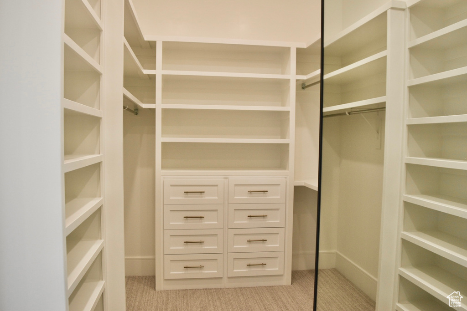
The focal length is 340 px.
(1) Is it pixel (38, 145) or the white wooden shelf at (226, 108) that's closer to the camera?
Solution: Pixel (38, 145).
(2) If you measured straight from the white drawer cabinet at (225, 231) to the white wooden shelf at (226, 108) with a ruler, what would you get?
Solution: 0.99 metres.
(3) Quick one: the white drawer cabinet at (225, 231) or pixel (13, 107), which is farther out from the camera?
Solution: The white drawer cabinet at (225, 231).
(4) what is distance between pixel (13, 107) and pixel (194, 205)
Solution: 1.63 metres.
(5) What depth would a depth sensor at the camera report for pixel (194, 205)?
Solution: 2.65 metres.
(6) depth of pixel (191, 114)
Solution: 2.89 metres.
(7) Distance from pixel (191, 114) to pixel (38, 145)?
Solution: 1.73 metres.
